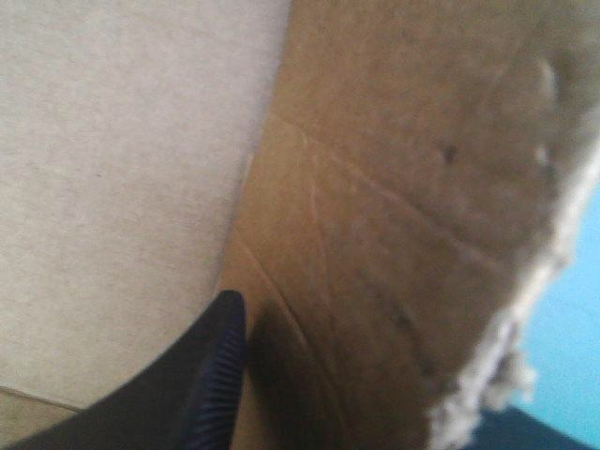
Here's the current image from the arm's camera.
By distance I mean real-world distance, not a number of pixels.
<question>Checking: how far is point column 232, row 219 from point column 194, row 139?</question>
<answer>3.0 cm</answer>
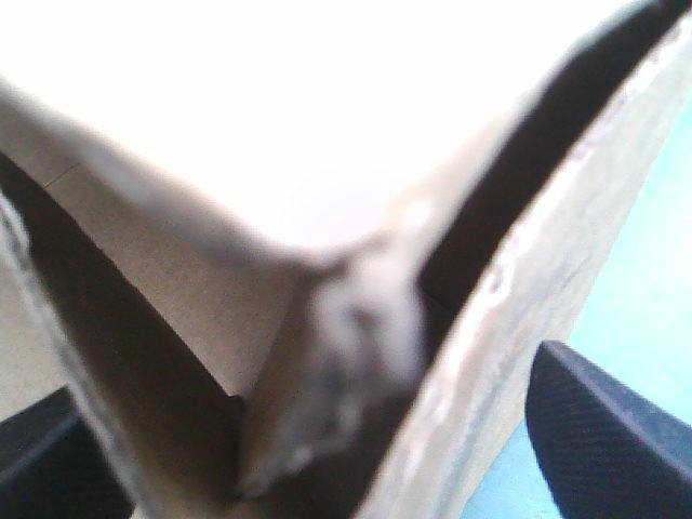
<question>Checking: how far is point column 123, row 479 from point column 574, row 385?</question>
<answer>8.6 cm</answer>
